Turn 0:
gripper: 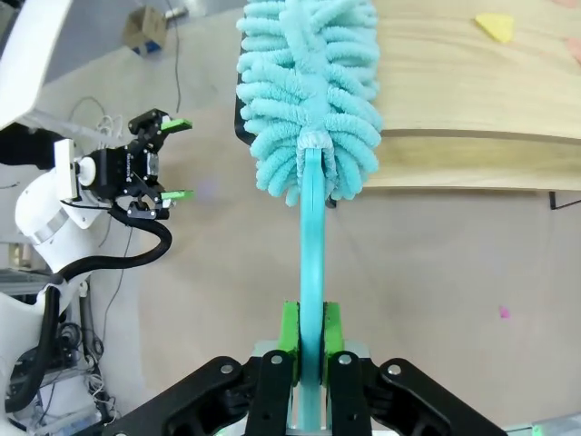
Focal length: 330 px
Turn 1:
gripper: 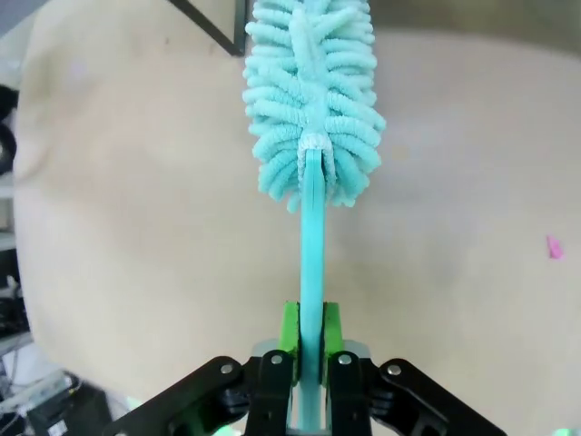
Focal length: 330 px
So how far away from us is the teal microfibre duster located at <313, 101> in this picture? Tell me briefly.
Estimated at 0.121 metres.
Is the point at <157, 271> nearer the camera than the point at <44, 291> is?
yes
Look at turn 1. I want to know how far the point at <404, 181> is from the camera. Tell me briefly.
Roughly 0.260 metres from the viewpoint.
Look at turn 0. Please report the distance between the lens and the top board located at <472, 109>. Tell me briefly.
It's about 0.174 metres away.
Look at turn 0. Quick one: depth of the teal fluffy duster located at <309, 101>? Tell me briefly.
The teal fluffy duster located at <309, 101> sits about 0.122 metres away.
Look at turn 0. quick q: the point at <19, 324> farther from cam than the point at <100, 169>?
no
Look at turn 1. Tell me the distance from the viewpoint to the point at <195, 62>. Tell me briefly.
Estimated at 0.294 metres.
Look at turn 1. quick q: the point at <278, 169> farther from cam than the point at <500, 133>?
no
